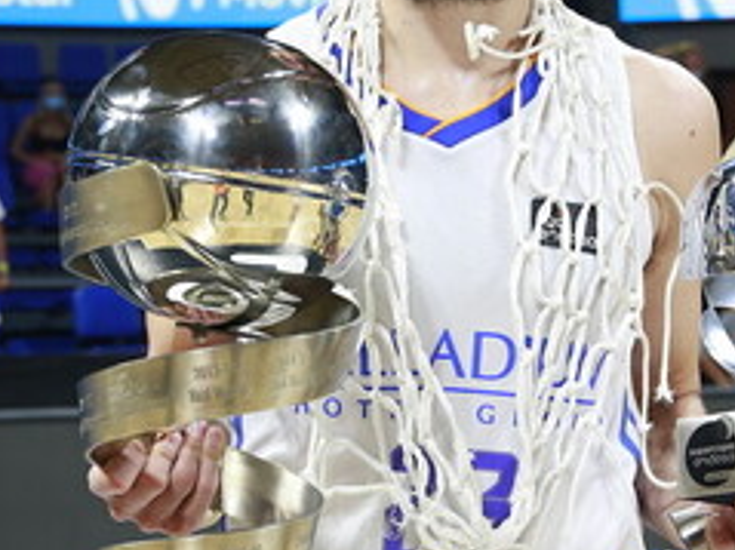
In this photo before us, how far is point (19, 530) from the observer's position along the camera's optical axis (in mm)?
8412

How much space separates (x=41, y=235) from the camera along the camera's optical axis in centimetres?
1480

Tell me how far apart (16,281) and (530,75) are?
445 inches

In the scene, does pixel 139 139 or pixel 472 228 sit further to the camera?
pixel 472 228

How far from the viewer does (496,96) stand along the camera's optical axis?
2234 mm

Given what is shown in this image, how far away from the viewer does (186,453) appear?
1846mm

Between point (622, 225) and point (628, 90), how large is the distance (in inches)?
7.3

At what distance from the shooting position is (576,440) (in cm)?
217

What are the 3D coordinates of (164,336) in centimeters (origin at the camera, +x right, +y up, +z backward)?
(-20, -6, -222)

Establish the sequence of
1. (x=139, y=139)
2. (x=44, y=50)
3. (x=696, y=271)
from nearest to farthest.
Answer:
1. (x=139, y=139)
2. (x=696, y=271)
3. (x=44, y=50)

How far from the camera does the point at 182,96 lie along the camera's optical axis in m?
1.71

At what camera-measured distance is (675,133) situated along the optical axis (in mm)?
2374

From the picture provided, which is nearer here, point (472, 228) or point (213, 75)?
point (213, 75)

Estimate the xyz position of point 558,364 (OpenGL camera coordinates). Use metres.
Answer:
(0.18, -0.08, -2.14)

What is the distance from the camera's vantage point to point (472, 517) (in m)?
2.11

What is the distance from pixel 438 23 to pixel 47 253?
41.7 ft

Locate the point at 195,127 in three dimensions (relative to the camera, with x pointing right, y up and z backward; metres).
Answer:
(-0.13, 0.11, -1.70)

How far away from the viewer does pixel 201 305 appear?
1.78 meters

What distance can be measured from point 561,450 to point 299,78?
1.86 ft

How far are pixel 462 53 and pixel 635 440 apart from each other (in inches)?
16.6

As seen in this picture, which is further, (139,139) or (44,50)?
(44,50)

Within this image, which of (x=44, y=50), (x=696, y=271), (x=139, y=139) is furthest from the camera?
(x=44, y=50)

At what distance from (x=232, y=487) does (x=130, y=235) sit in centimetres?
28
